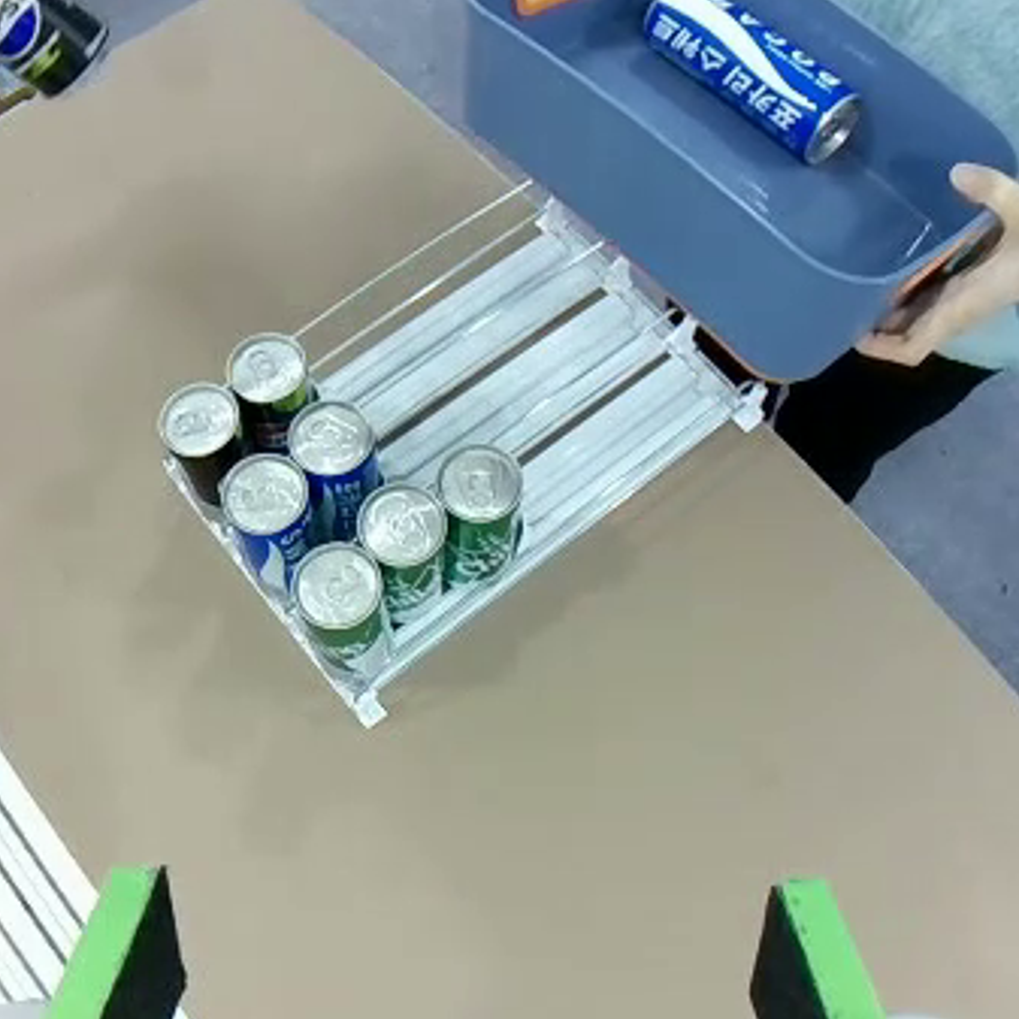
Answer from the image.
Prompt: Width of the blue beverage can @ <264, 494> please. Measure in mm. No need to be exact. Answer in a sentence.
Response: The physical width of the blue beverage can @ <264, 494> comes out to 46 millimetres.

